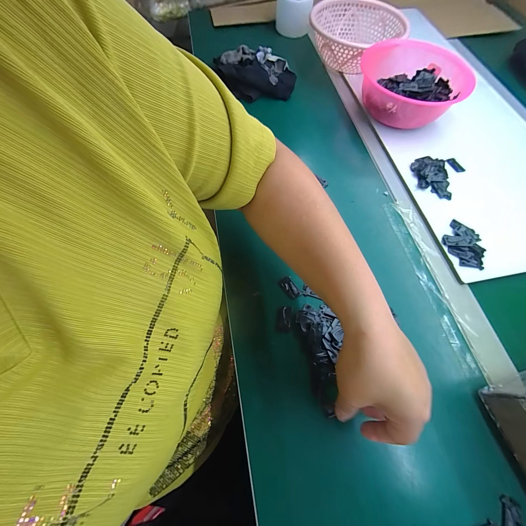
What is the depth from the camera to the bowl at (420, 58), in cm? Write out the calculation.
Opposite edges: (362, 84), (476, 84)
True span across the line of sight ≈ 22.2 cm
Apparent span = 476 − 362 = 114 px
Focal length ≈ 250 px
Depth = focal length × true span ÷ apparent span = 250 × 22.2 ÷ 114 = 48.7 cm
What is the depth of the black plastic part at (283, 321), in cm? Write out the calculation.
Opposite edges: (285, 306), (282, 332)
True span across the line of sight ≈ 3.6 cm
Apparent span = √((285 − 282)² + (332 − 306)²) = 26 px
Depth = focal length × true span ÷ apparent span = 250 × 3.6 ÷ 26 = 34.6 cm
